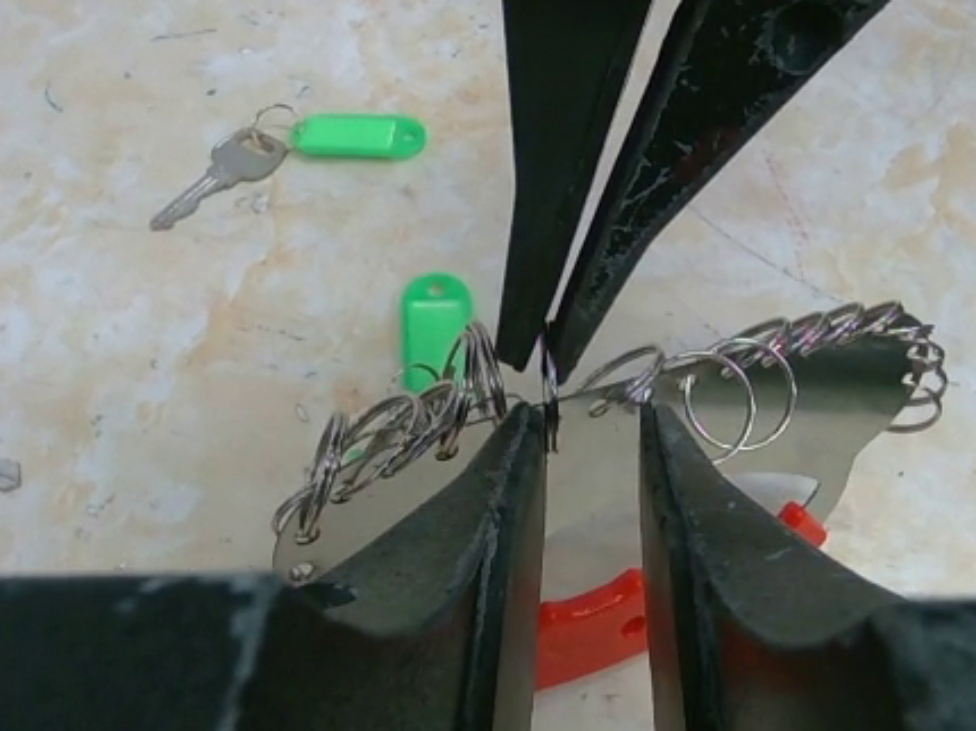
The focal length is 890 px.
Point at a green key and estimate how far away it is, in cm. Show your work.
Location: (327, 132)
Edges: (291, 137), (425, 137)
Apparent size = 425 - 291 = 134 px
True size ≈ 4.8 cm
Distance = focal length * true size / apparent size = 890 * 4.8 / 134 = 31.9 cm
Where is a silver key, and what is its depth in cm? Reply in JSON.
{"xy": [250, 153], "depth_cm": 31.7}
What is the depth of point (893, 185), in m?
0.321
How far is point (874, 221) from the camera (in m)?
0.311
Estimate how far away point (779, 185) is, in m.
0.319
